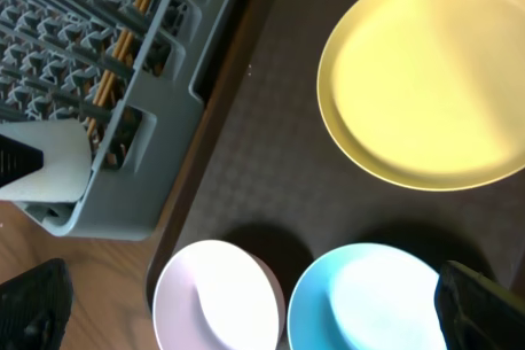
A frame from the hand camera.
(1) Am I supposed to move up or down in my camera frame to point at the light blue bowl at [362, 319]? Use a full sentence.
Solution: To point right at the light blue bowl, the image-frame shift for the gripper is down.
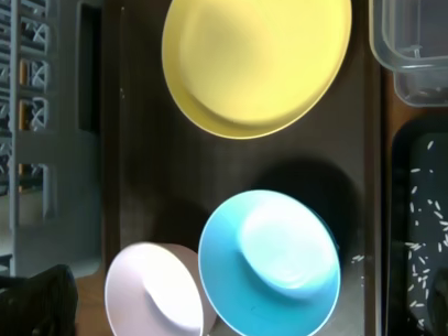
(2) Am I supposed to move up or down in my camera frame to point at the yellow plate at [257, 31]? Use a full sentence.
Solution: To point right at the yellow plate, the image-frame shift for the gripper is up.
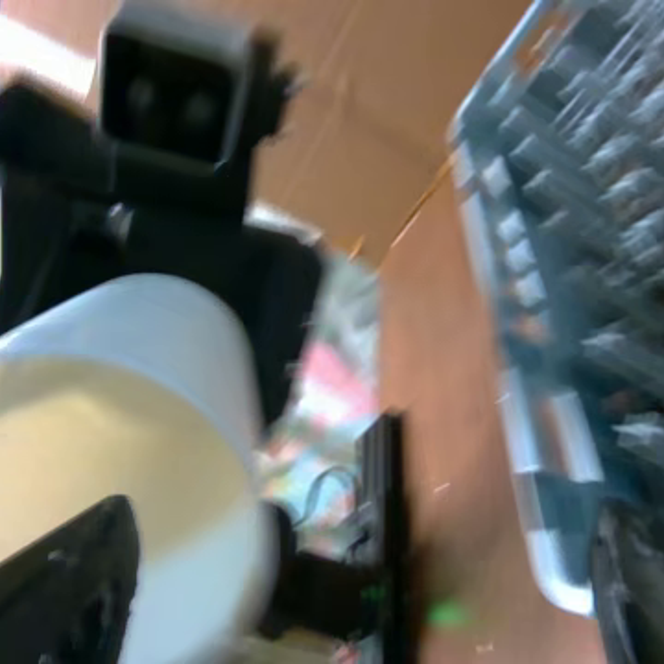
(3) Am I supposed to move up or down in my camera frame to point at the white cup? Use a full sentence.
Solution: To point right at the white cup, the image-frame shift for the gripper is up.
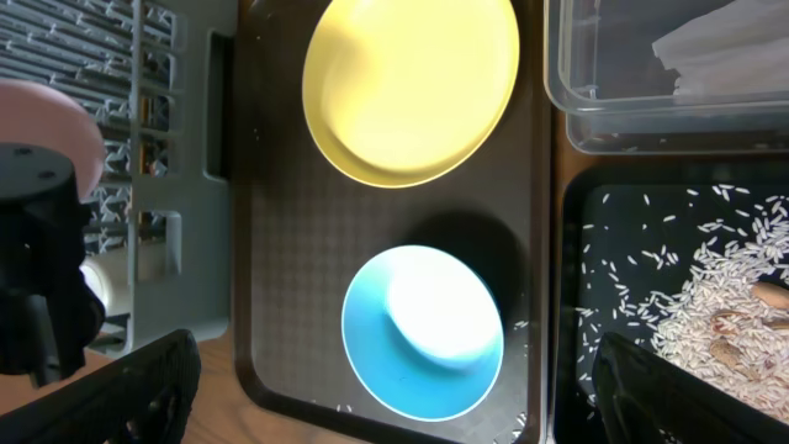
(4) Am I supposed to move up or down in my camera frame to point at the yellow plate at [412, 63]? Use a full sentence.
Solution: To point right at the yellow plate, the image-frame shift for the gripper is up.
